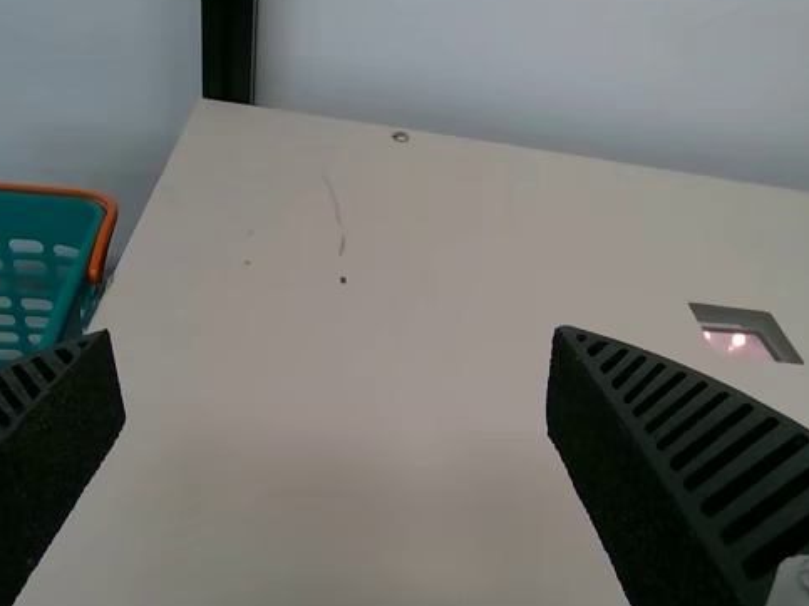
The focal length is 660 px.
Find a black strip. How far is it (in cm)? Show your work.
Pixel: (231, 7)
Edge pixels: (203, 25), (255, 25)
Span in the image = 255 − 203 = 52 px
Real span ≈ 4.0 cm
Distance = focal length × real span / span in the image = 660 × 4.0 / 52 = 50.8 cm
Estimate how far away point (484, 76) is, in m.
0.57
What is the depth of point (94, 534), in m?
0.25
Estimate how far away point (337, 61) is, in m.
0.57
